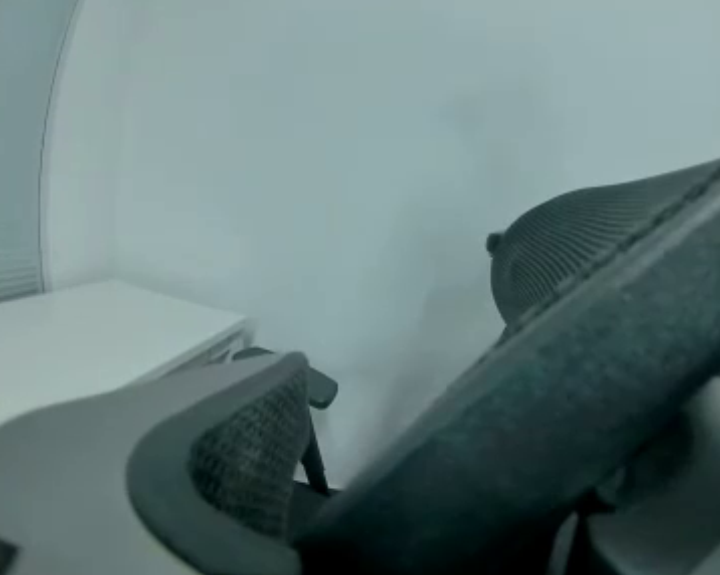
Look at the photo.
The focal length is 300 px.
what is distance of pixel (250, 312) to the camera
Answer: about 897 millimetres
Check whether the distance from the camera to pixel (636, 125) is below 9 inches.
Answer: no
